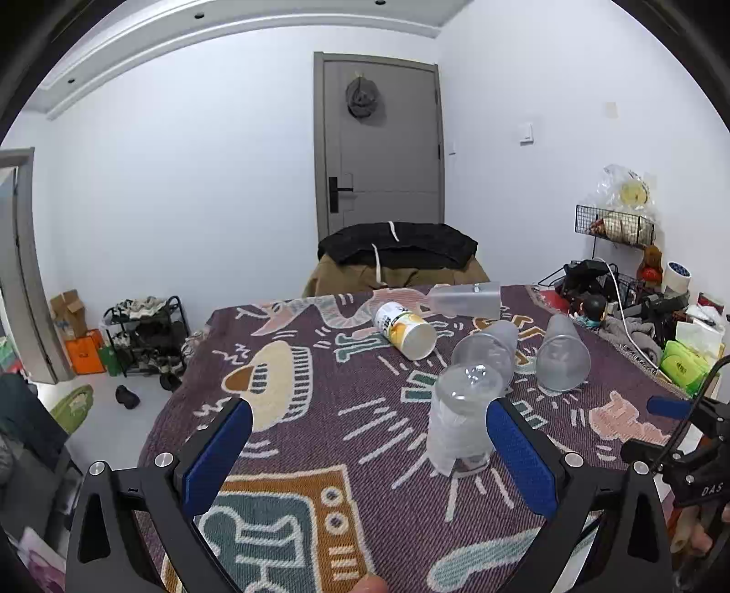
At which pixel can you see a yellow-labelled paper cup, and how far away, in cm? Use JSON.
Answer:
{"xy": [406, 329], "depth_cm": 41.9}

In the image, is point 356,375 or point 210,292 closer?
point 356,375

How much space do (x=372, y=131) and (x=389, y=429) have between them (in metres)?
1.835

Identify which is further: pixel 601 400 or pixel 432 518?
pixel 601 400

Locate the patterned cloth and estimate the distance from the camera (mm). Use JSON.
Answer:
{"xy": [320, 438], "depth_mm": 294}

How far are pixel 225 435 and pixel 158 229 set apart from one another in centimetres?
203.2

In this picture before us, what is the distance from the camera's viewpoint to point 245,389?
1.224ft

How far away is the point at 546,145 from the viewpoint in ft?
2.815

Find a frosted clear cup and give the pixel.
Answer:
(461, 420)

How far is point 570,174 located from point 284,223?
160.6 centimetres

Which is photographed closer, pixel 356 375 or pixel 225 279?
pixel 356 375

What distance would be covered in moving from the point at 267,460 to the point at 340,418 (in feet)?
0.341

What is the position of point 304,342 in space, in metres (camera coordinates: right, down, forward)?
(-0.115, 0.047, 0.506)

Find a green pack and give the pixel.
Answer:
(685,365)

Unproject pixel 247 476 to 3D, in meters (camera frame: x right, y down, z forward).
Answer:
(-0.124, 0.165, 0.236)

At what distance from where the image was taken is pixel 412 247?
2.777ft

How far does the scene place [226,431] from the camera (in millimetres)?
82

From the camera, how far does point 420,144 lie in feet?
5.442

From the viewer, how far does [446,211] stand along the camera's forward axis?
185.3cm

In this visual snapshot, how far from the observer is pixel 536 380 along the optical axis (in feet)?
1.199

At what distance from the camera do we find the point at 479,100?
45.87 inches
